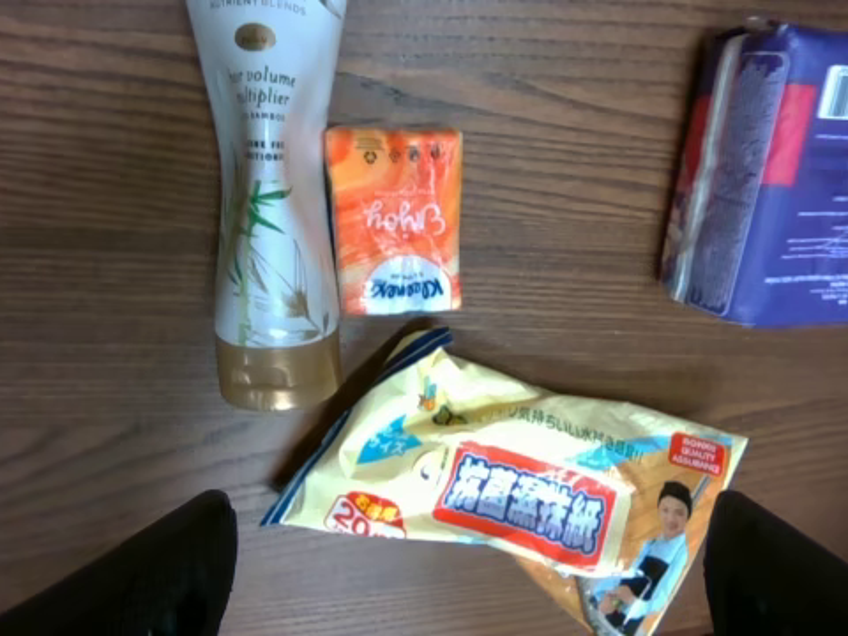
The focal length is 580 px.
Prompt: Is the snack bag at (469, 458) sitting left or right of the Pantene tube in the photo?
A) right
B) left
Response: A)

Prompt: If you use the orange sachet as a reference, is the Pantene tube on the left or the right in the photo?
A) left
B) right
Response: A)

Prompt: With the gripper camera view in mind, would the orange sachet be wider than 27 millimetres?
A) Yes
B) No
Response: A)

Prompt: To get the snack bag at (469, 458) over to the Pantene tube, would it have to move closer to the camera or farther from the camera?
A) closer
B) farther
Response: A)

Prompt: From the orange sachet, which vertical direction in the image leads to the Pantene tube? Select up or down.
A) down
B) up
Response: B)

